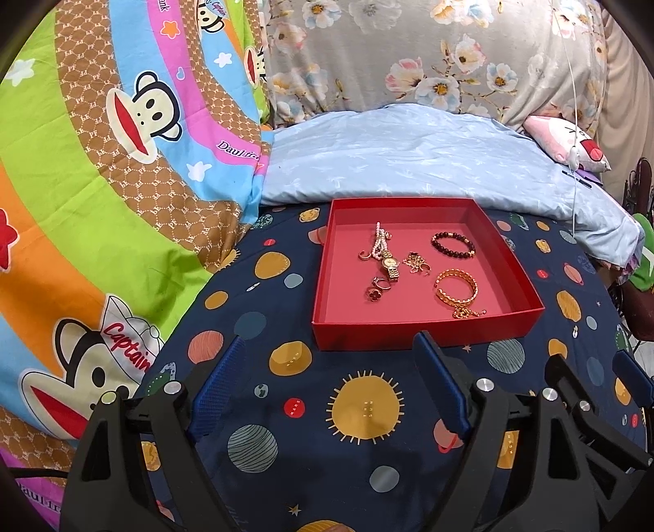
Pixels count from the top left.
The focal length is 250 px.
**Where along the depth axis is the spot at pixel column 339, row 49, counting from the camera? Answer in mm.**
788 millimetres.

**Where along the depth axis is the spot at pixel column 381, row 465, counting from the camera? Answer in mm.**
155 millimetres.

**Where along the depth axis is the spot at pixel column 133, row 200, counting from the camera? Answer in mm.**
294 millimetres.

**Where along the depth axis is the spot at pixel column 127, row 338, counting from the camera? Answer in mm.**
224 millimetres.

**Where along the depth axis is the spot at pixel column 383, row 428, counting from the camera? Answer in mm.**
181 millimetres.

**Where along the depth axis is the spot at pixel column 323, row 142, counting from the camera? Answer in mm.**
711 millimetres.

